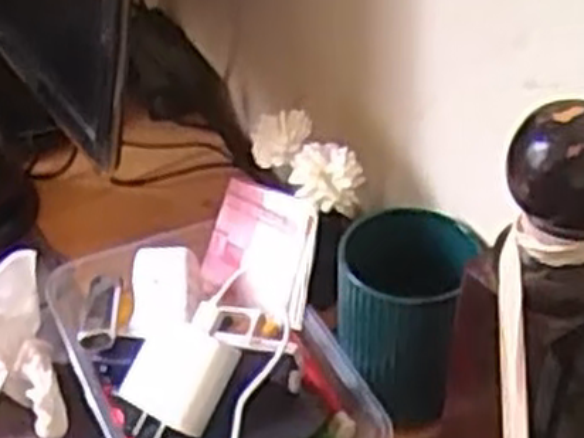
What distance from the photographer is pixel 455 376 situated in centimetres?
57.7

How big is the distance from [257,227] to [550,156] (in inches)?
10.69

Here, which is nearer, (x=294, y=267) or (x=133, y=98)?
(x=294, y=267)

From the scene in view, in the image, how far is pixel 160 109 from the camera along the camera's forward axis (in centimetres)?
82.8

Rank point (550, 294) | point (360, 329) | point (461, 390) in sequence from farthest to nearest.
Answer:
1. point (360, 329)
2. point (461, 390)
3. point (550, 294)

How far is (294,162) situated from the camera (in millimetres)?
625

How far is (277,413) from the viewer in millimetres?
565

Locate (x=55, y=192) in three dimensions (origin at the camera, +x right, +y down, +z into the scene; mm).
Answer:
(-175, -20, 788)

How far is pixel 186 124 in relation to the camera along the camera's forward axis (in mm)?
812

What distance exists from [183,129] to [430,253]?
0.259 m

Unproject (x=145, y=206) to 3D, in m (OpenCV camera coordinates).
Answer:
(-0.106, -0.009, 0.774)

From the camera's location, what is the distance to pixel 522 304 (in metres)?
0.454

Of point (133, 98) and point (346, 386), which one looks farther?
point (133, 98)

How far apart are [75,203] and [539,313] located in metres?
0.411

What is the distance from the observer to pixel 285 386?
0.572m

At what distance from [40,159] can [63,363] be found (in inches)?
7.29

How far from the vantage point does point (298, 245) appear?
25.15 inches

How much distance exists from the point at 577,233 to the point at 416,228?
7.61 inches

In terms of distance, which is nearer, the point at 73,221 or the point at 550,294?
the point at 550,294

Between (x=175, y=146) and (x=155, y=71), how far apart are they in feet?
0.214

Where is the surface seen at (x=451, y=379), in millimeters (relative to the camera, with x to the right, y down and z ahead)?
(83, 84, 578)

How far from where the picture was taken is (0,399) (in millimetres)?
637

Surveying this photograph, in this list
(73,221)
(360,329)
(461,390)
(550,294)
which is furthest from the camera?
(73,221)
